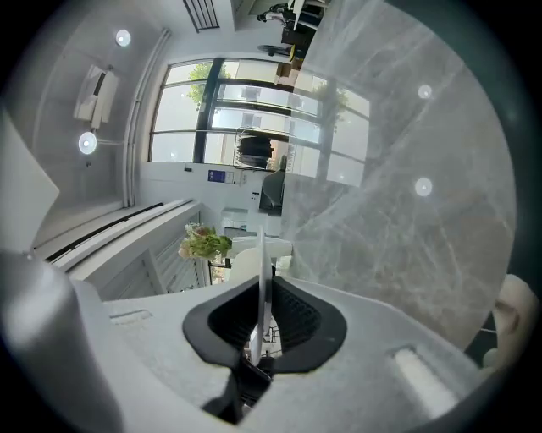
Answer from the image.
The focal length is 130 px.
<question>At what distance from the camera does pixel (323, 212) appear? A rough figure will do.</question>
<answer>0.3 m</answer>
<question>Looking at this photo, what's the depth of pixel (237, 106)?
A. 0.9 m
B. 1.4 m
C. 2.9 m
D. 2.0 m</question>
<answer>C.</answer>
<question>How far is pixel (238, 129) from where the picture was taken?
A. 4.7 m
B. 10.7 m
C. 3.1 m
D. 7.1 m</question>
<answer>C.</answer>
<question>From the viewpoint of this shot, is pixel (276, 125) under 2 m away?
A. No
B. Yes</question>
<answer>A.</answer>
<question>I'd like to know which is nearer the camera: pixel (356, 281) or pixel (223, 215).
A. pixel (223, 215)
B. pixel (356, 281)</question>
<answer>B.</answer>
<question>Less than 0.3 m from the camera: is that where pixel (362, 132) is?
A. Yes
B. No</question>
<answer>A.</answer>
